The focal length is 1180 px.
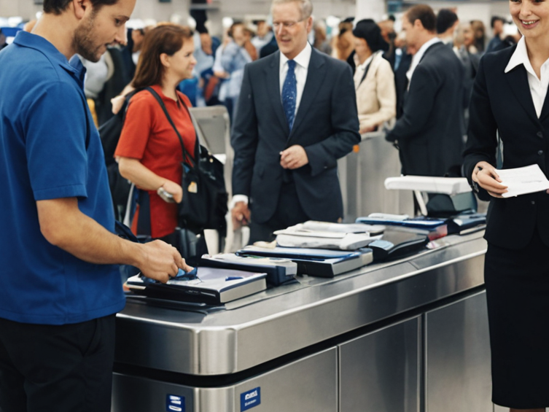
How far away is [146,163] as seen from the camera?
15.9ft

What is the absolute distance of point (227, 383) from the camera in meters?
3.02

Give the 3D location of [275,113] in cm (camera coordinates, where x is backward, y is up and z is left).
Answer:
(-528, 41, -1)

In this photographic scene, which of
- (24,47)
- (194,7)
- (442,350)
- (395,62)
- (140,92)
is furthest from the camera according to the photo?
(194,7)

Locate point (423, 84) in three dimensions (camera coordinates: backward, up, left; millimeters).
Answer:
(-7267, 752, -924)

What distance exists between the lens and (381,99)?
8.88m

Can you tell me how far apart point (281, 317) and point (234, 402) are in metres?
0.26

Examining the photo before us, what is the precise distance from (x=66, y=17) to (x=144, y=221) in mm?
2194

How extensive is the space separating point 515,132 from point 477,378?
3.33 feet

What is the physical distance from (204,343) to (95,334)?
30 cm

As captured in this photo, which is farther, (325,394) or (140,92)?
(140,92)

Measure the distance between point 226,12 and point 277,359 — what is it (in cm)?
1411

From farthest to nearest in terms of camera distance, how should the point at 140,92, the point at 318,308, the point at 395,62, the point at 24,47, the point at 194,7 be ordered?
the point at 194,7
the point at 395,62
the point at 140,92
the point at 318,308
the point at 24,47

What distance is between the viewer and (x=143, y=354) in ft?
10.1

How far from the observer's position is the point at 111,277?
9.28 ft

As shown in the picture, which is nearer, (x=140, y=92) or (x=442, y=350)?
(x=442, y=350)

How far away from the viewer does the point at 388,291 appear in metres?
3.57

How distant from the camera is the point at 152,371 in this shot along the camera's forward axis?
123 inches

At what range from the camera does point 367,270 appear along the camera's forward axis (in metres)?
3.68

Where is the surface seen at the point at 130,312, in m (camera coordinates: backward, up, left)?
(-3.19, -0.28, 0.38)

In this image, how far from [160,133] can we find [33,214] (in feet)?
6.87

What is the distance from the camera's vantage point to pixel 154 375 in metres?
3.12

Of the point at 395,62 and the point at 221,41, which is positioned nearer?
the point at 395,62
